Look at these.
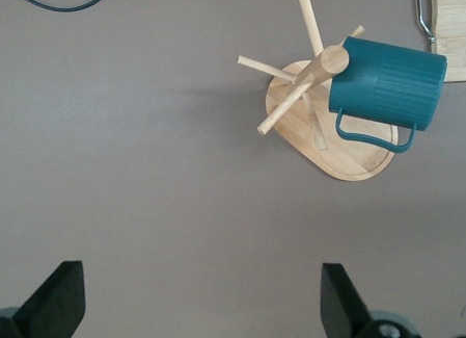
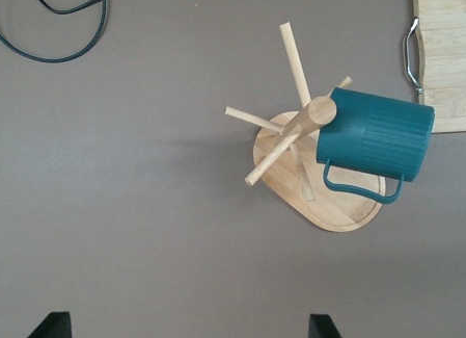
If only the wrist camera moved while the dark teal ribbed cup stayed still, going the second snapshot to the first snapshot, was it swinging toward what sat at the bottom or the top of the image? the bottom
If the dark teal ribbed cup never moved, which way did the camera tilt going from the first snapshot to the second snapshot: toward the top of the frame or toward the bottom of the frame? toward the top of the frame
